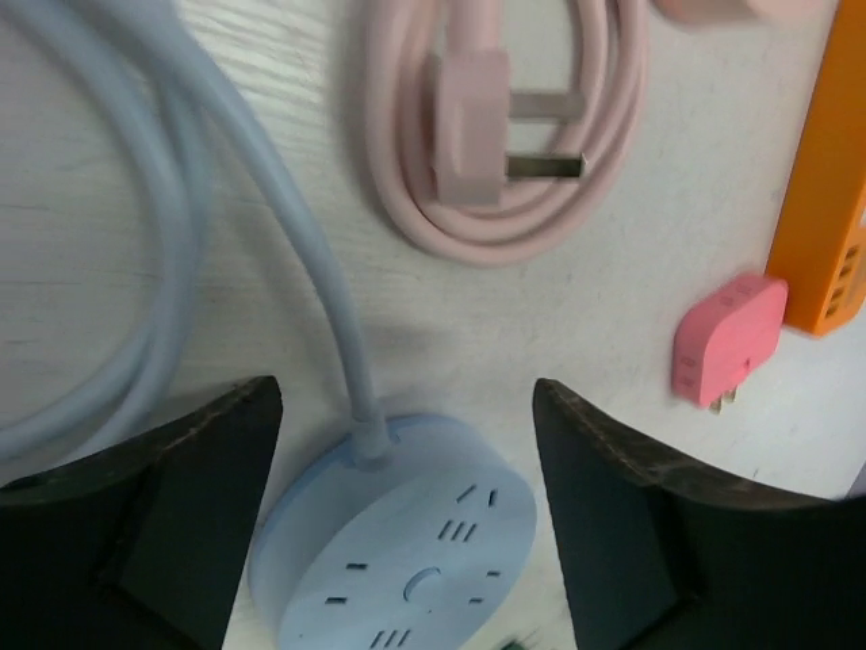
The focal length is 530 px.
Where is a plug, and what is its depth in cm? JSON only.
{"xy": [728, 335], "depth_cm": 25.0}
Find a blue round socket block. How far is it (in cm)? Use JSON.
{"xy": [395, 555], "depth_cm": 16.3}
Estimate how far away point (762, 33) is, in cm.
20.3
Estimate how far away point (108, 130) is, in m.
0.109
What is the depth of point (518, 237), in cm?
17.6
